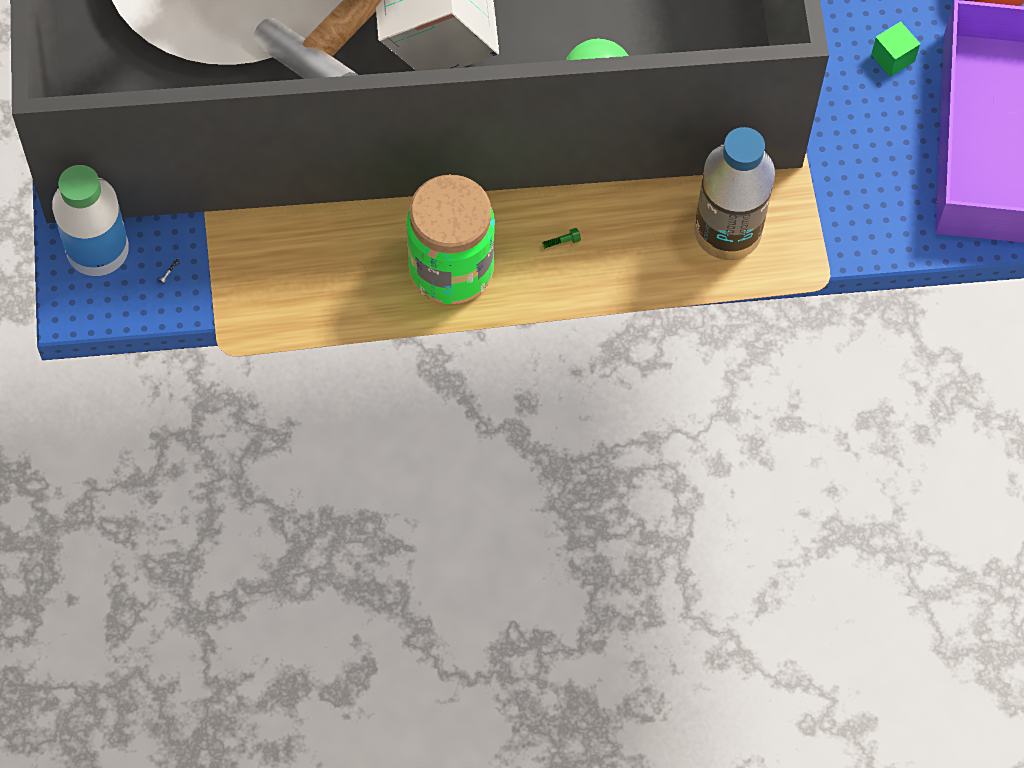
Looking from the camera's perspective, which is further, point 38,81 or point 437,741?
point 437,741

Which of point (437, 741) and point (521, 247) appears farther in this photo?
point (437, 741)

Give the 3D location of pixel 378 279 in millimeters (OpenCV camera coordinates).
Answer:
(-104, -82, 2024)

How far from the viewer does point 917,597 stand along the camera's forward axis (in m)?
2.888

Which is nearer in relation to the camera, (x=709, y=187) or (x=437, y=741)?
(x=709, y=187)

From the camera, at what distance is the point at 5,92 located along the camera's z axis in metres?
3.137

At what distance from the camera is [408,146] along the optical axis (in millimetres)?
1981

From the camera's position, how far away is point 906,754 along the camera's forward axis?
2.814 m

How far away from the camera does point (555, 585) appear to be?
2.888 m

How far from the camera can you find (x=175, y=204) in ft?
6.663

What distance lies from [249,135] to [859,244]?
487mm

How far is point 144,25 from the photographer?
2090mm

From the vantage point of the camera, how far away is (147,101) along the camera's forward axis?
1891 millimetres

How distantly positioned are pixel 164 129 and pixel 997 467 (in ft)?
4.398

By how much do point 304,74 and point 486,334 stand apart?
1014mm

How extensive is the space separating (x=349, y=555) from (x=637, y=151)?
39.12 inches

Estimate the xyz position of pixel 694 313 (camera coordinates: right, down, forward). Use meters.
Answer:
(0.213, -0.082, 3.029)
